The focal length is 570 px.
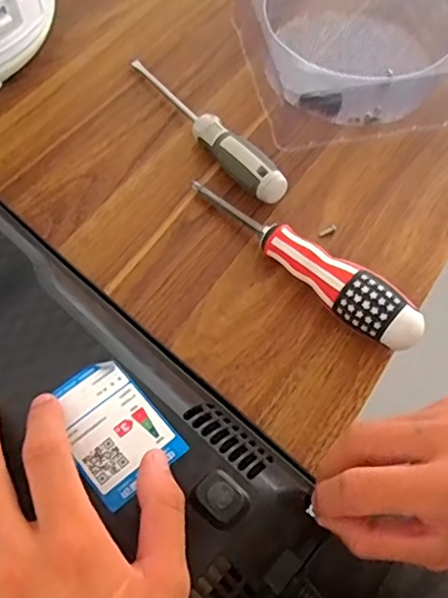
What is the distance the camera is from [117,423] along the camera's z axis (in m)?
0.274

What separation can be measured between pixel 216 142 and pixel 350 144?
10.7cm

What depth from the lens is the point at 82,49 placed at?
501mm

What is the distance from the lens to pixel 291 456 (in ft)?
1.048

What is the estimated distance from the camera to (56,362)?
289mm

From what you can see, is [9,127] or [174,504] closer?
[174,504]

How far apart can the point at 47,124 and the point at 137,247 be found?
0.455 feet

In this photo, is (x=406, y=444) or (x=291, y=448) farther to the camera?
(x=291, y=448)

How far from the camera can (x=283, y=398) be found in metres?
0.339

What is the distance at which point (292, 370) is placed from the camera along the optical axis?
0.348 metres

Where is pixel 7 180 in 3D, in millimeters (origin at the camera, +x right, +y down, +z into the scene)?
(-157, -86, 418)

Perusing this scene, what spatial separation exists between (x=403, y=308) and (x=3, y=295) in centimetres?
22.7

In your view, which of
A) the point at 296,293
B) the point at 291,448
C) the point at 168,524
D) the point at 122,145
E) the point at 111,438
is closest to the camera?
the point at 168,524

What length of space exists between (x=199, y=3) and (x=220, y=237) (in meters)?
0.271

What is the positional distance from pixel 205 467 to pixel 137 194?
0.220 m

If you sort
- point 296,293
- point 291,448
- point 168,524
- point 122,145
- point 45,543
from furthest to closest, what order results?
point 122,145 → point 296,293 → point 291,448 → point 168,524 → point 45,543

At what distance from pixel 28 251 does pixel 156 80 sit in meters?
0.203

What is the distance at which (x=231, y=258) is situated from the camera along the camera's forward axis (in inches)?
15.30

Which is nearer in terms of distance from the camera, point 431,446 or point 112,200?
point 431,446

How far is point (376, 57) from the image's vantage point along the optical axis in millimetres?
502

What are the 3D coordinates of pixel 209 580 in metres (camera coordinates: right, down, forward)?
(-0.006, 0.124, 0.247)

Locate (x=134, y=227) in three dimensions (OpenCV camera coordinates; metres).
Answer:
(-0.062, -0.050, 0.400)

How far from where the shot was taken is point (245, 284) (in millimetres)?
380
